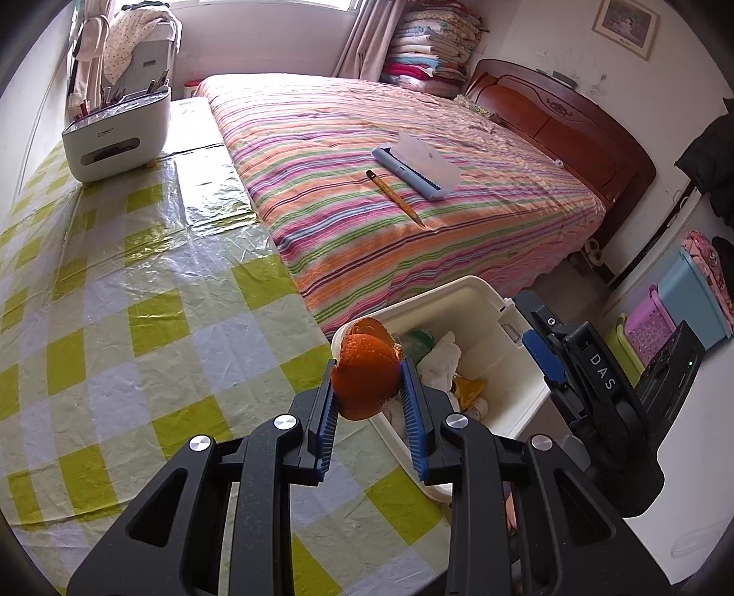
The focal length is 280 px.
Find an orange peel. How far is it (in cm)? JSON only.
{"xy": [365, 369], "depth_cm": 9.9}
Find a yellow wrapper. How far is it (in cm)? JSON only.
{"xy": [468, 390], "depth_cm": 35.4}
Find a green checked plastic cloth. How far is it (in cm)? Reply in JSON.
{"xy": [138, 321], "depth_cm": 18.7}
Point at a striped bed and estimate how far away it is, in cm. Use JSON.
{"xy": [390, 184], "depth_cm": 41.3}
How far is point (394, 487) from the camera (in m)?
0.167
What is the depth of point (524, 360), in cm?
30.2
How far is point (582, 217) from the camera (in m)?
0.917
